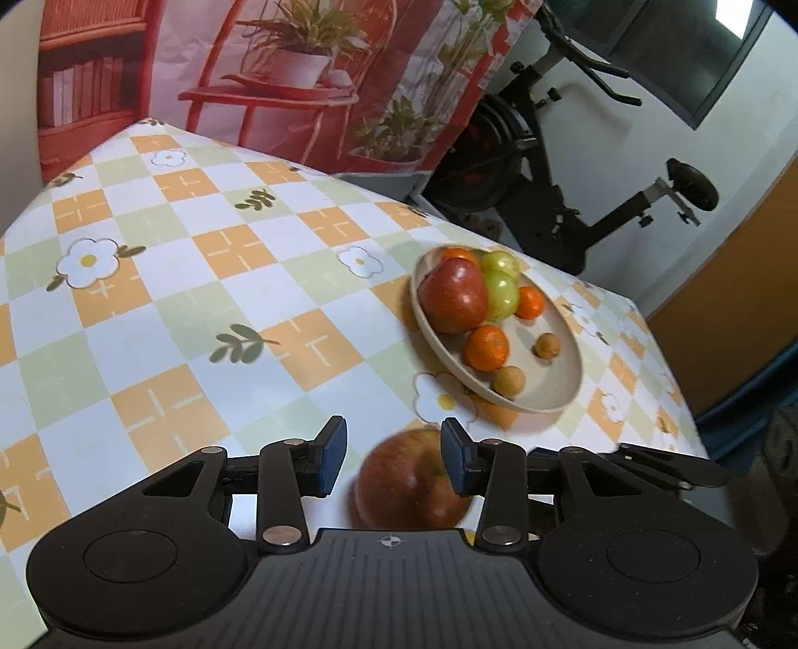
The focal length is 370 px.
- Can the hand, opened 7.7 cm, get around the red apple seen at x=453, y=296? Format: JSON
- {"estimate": true}
